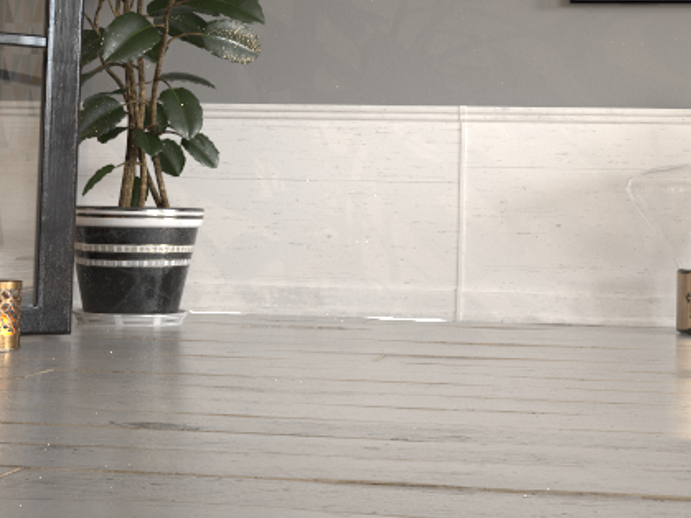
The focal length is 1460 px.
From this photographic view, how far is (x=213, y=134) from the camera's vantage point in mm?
4257

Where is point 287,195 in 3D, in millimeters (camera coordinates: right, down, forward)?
(-164, -183, 4212)

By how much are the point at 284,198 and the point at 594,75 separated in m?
0.95

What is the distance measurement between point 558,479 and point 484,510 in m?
0.19

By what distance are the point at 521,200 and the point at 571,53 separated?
43 cm

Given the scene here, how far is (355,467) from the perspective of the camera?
1.76 m

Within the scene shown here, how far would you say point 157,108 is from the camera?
3945 millimetres

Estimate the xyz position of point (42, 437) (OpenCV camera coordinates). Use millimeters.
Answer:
(-392, 229, 1973)

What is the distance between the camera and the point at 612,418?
2.20 meters

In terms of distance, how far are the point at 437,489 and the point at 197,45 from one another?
102 inches

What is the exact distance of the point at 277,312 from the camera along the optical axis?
4204mm

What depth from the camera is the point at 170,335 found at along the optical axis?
3.47 meters

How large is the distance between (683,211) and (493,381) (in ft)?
3.67

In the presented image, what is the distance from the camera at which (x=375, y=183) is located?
13.6 ft

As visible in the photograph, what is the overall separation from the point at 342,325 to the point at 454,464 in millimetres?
2072

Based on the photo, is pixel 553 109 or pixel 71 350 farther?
pixel 553 109

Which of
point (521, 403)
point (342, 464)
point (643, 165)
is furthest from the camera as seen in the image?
point (643, 165)

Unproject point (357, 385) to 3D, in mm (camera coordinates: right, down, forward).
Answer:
(22, 217, 2573)

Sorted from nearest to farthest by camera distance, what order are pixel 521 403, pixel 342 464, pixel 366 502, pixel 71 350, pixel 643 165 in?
pixel 366 502
pixel 342 464
pixel 521 403
pixel 71 350
pixel 643 165

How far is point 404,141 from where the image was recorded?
4.13 meters

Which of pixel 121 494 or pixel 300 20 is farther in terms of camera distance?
pixel 300 20

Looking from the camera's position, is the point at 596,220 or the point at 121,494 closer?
the point at 121,494

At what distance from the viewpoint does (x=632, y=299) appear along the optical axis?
13.1ft
